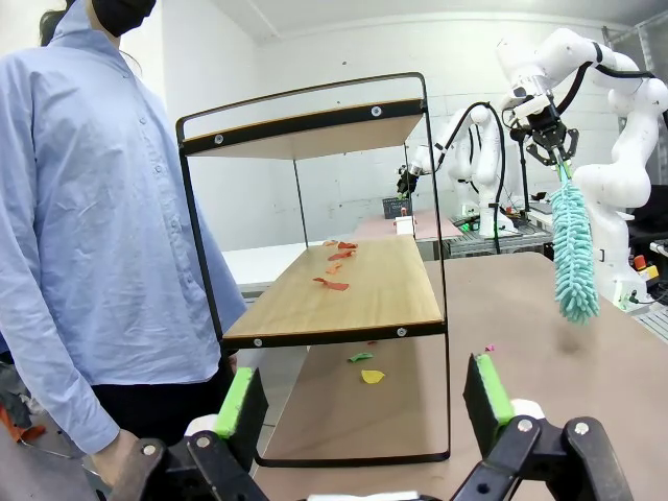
### Quick one: how much further out is the surface at (271, 168) than the surface at (98, 313)? Answer in cm. Return JSON.
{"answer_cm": 312}

### The shelf seen at (344, 297) — depth? Answer in cm. Return JSON.
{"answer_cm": 40}

### Give the depth of the surface at (336, 218) relative to the camera. Answer in cm. Return JSON.
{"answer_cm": 366}

### The surface at (338, 362) — depth? Answer in cm. Return JSON.
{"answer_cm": 59}

### Tell me how far it is between the surface at (98, 313) and the shelf seen at (344, 297). Answer in cm. Return JSON.
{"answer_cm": 32}

### Could you tell me how far apart the surface at (188, 46) and the surface at (474, 77) really are? Answer in cm. Return JSON.
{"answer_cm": 263}

